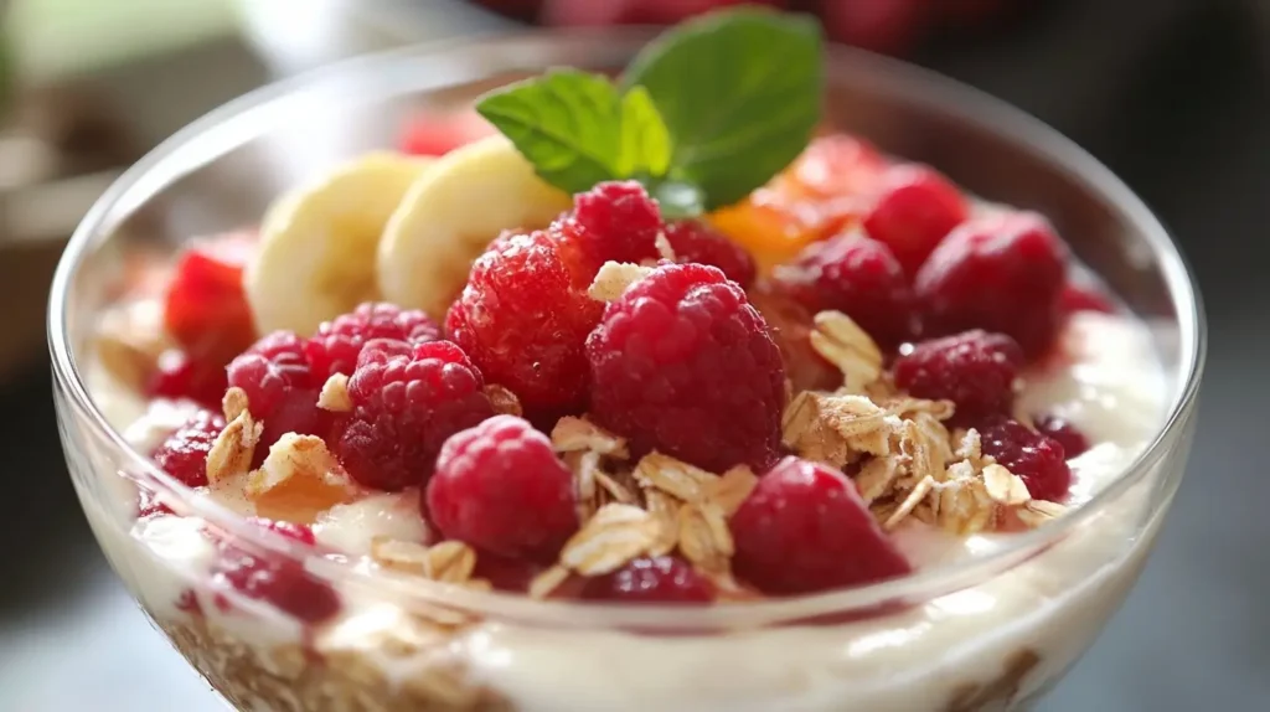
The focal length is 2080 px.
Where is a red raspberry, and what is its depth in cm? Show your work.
Position in the image: (688, 371)
Endpoints: (625, 294), (768, 462)
Size in the image = √((768 - 625)² + (462 - 294)²) = 221 px
True size ≈ 2.2 cm
Depth = focal length × true size / size in the image = 2080 × 2.2 / 221 = 20.7 cm
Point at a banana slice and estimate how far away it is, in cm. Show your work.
Position in the image: (460, 222)
Endpoints: (381, 290), (526, 161)
Size in the image = √((526 - 381)² + (290 - 161)²) = 194 px
True size ≈ 2.2 cm
Depth = focal length × true size / size in the image = 2080 × 2.2 / 194 = 23.6 cm
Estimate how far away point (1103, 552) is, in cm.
20.3
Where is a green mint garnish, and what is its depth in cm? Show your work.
Position in the image: (677, 112)
Endpoints: (512, 143), (822, 81)
Size in the image = √((822 - 512)² + (143 - 81)²) = 316 px
True size ≈ 3.9 cm
Depth = focal length × true size / size in the image = 2080 × 3.9 / 316 = 25.7 cm
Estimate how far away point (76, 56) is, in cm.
34.5
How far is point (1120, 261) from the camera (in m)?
0.27
